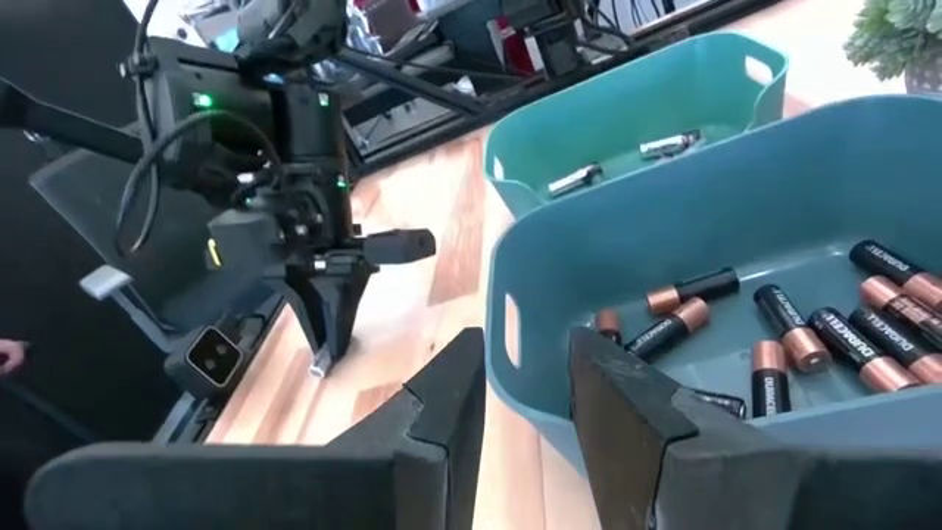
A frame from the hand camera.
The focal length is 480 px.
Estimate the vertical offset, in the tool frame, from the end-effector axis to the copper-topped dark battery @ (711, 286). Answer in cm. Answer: 4.4 cm down.
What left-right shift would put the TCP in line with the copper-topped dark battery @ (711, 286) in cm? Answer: 11.8 cm to the right.
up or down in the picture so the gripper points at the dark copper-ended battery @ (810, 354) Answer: Down.
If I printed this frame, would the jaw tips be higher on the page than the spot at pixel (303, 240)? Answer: No.
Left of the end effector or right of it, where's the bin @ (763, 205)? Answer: Right.
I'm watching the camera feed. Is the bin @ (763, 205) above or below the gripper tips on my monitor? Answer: Above.
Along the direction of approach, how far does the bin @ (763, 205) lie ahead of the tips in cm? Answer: 15.2 cm.
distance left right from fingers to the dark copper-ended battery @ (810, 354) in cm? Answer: 13.3 cm to the right.
